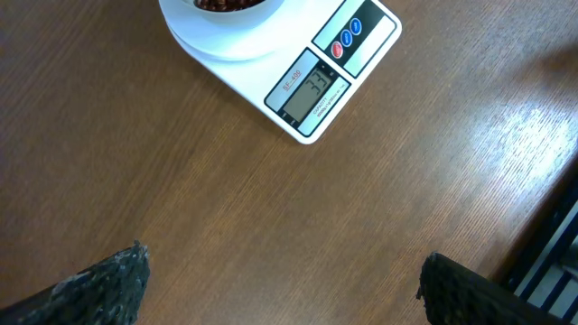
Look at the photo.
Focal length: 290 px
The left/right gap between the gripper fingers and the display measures 16 millimeters right.
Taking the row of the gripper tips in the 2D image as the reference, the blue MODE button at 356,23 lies above it.
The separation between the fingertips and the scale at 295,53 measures 228 millimeters.
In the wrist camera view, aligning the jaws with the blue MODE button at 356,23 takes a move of 65 millimeters right and 70 millimeters up.
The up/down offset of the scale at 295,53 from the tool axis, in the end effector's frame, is 43 millimeters up.
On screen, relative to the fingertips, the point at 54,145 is higher.
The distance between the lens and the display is 279 millimeters.
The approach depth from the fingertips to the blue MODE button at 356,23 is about 240 millimeters.
